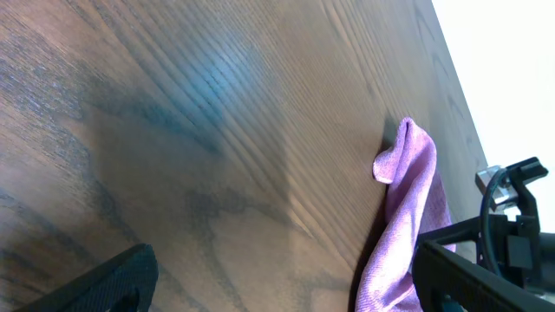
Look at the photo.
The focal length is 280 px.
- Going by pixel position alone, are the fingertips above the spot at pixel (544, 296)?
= yes
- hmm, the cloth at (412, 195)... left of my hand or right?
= right
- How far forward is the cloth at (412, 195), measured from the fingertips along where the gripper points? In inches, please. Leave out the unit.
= 6.8
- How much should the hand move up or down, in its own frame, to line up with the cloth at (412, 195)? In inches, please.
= down 3.6
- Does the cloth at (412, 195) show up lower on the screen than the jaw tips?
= no
